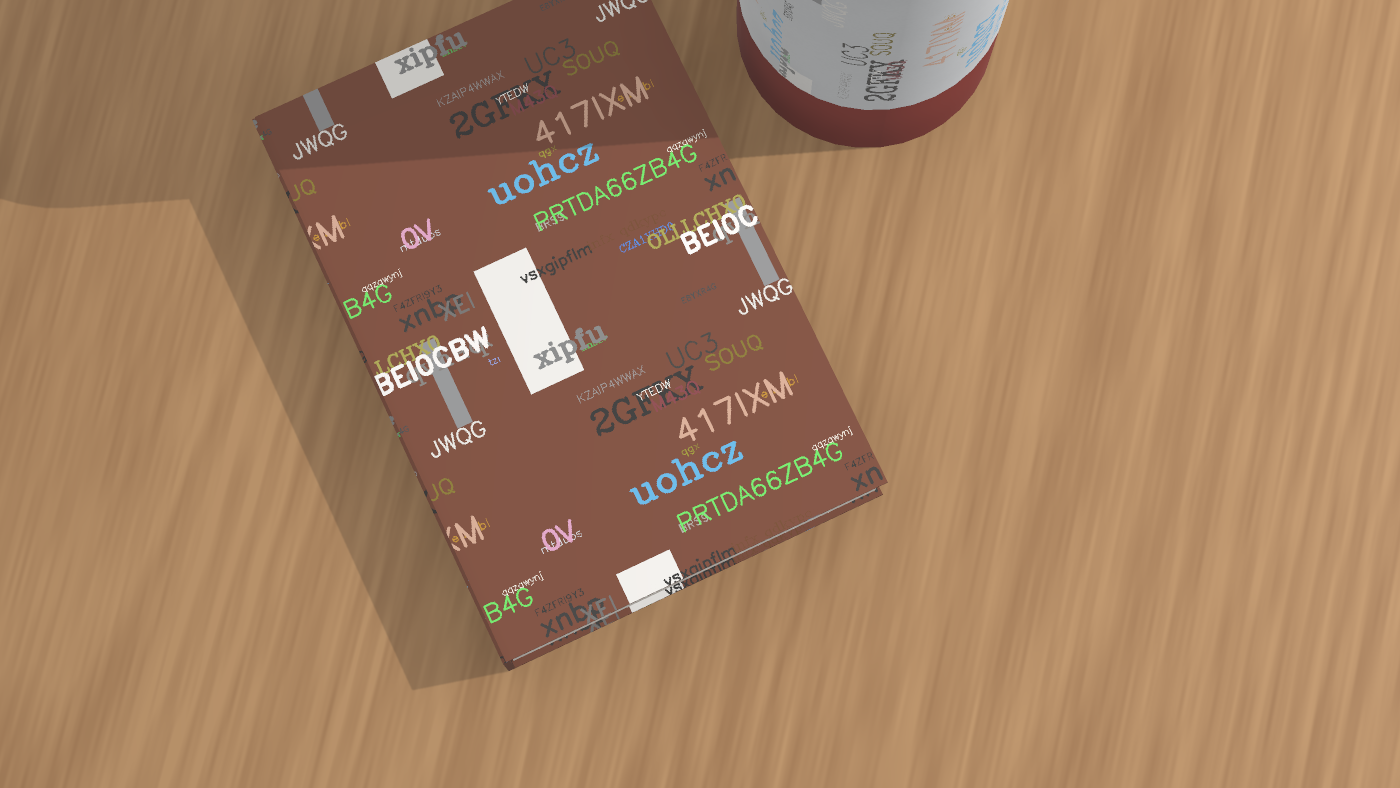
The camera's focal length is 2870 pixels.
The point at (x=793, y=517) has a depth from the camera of 0.793 m.
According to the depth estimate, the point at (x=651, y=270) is 0.806 m from the camera.
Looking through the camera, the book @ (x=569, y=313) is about 0.803 m away.
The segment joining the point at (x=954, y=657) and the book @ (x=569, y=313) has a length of 0.145 m.
